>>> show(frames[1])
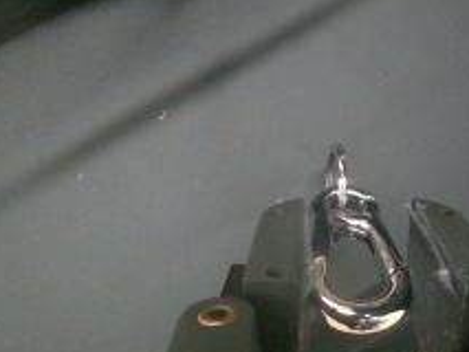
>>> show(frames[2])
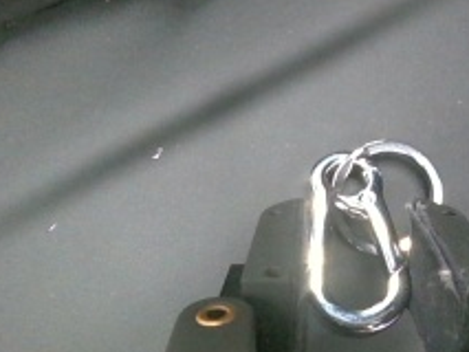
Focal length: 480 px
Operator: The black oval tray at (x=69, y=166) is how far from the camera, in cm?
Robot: 13.4
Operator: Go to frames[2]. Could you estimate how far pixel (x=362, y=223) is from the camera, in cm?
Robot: 10.4
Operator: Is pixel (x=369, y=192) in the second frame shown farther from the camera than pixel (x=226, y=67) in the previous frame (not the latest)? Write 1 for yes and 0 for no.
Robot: 0
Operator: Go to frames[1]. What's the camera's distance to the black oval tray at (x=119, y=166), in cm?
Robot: 16.4
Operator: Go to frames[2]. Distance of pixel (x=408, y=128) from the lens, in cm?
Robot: 12.7
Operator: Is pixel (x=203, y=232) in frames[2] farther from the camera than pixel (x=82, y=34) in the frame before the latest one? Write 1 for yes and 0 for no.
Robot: 0
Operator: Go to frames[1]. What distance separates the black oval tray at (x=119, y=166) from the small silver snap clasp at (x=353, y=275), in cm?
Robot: 8.5
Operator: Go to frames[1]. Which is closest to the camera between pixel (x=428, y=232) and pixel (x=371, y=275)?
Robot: pixel (x=428, y=232)
